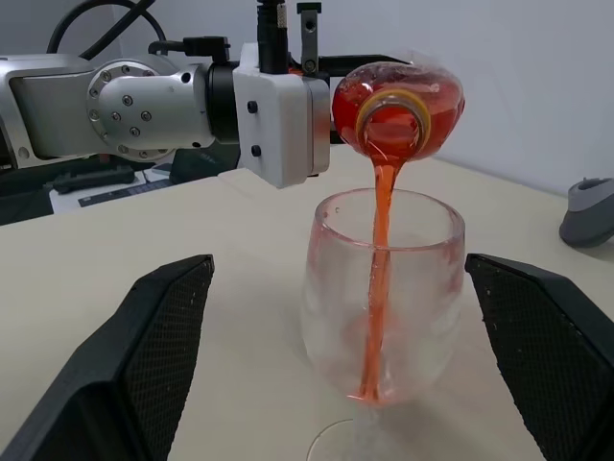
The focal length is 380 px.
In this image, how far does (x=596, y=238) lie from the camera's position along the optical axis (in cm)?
42.2

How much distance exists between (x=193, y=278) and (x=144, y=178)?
3.435 ft

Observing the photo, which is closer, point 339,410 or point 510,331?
point 510,331

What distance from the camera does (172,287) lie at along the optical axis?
0.074 meters

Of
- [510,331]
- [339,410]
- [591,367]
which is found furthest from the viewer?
[339,410]

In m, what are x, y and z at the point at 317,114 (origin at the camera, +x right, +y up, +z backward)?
(0.007, 0.054, -0.178)

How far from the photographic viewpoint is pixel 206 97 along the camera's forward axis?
21.3 cm

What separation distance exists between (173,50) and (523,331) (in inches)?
10.51

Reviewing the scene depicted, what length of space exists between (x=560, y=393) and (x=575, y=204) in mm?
459

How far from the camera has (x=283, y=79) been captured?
166 millimetres

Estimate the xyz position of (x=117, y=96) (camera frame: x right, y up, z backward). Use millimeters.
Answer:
(-102, 74, -207)

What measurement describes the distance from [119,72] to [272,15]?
0.097 meters

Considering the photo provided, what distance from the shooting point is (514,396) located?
80mm

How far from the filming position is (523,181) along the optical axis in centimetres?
64.3

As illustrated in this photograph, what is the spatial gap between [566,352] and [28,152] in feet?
0.833

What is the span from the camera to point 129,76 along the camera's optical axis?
20.9cm

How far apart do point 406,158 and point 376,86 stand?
0.111 feet

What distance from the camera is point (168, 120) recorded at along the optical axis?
21.3 cm

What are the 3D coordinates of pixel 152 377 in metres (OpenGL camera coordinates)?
(-0.026, -0.025, -0.065)

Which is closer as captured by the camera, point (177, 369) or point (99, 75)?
point (177, 369)

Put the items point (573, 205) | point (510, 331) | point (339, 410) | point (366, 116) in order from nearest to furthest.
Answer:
point (510, 331), point (366, 116), point (339, 410), point (573, 205)

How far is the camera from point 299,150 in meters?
0.178

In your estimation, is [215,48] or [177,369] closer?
[177,369]
